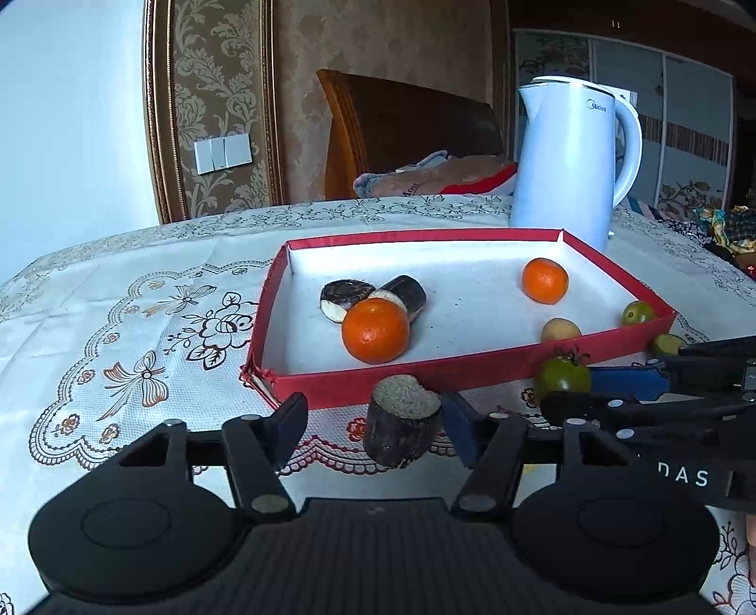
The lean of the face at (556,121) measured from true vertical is 1 degree.
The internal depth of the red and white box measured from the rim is 3 cm.
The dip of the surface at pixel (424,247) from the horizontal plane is 72 degrees.
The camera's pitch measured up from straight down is 59 degrees.
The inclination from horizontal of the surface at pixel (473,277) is 2 degrees.
